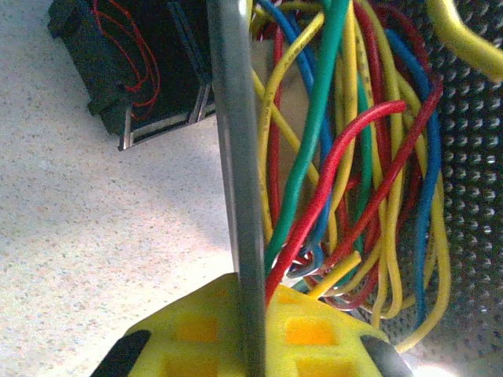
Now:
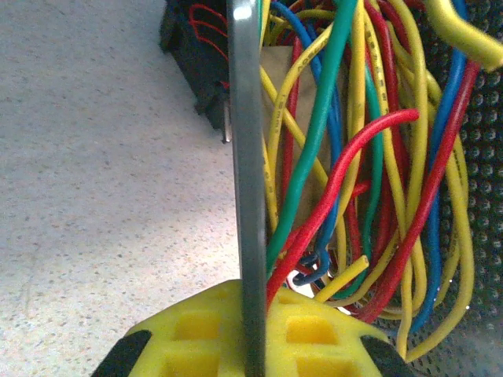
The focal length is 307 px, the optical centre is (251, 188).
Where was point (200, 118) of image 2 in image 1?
[93, 119]
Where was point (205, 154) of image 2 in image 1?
[96, 159]
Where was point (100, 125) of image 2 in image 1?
out of view
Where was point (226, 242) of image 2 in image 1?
[114, 257]
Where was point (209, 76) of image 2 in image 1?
[111, 77]
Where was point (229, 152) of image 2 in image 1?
[124, 159]
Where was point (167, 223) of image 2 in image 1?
[42, 236]
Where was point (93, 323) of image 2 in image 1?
out of view
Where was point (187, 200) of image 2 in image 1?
[70, 210]
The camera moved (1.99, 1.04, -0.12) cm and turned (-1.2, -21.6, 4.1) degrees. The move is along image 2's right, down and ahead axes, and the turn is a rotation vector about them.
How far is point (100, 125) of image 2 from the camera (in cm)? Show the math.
Match in image 1: out of view, so can't triangulate
Depth ~ 34.8 cm
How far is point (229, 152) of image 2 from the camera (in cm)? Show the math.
Match in image 1: (124, 159)
Lens distortion: small
Without the rotation = (124, 159) rotated by (1.2, 21.6, -4.1) degrees = (244, 159)
Disparity in x = 244 - 229 = 15 px
Pixels from centre = 244 - 251 = -7 px
Depth = (focal length * move right - pixels from centre * move ahead) / disparity = (307 * 1.99 - (-7) * (-0.12)) / 15 = (610.93 - 0.84) / 15 = 610.09 / 15 = 40.7 cm
